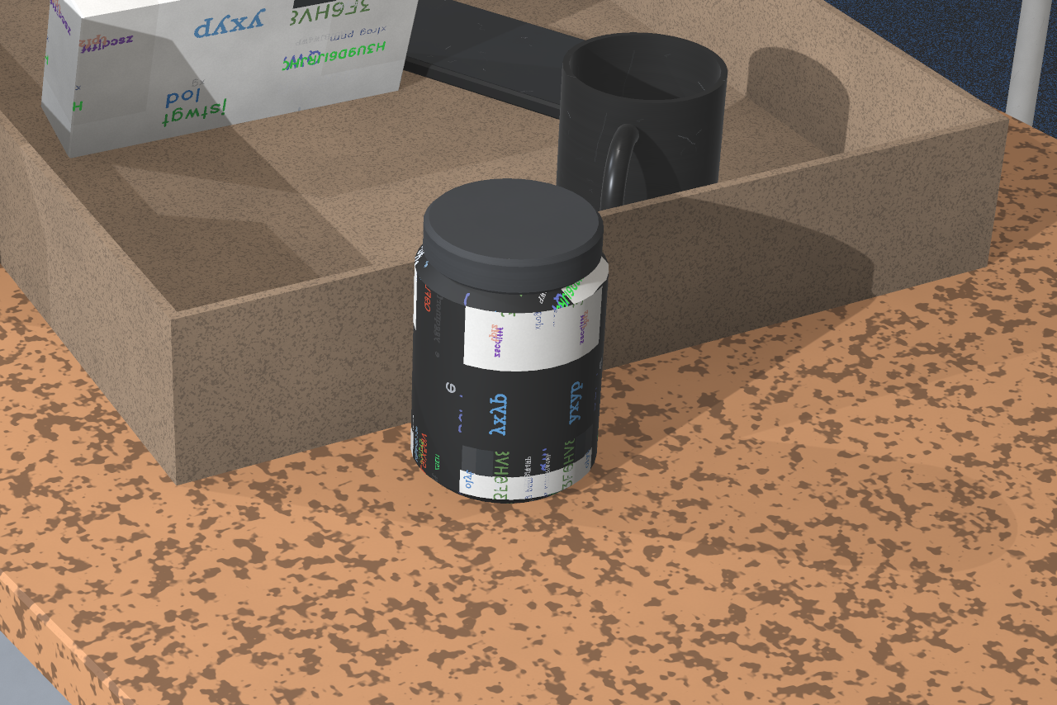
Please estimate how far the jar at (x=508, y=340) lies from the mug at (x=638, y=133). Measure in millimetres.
Around 199 millimeters, point to point.

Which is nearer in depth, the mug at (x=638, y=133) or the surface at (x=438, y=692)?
Pretty sure it's the surface at (x=438, y=692).

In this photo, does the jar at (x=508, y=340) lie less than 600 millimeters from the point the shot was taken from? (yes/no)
No.

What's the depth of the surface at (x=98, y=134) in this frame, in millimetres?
It's 1247 millimeters away.

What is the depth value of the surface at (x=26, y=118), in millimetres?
About 1284 millimeters from the camera.

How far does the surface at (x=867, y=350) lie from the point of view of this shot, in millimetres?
The depth is 1134 millimeters.

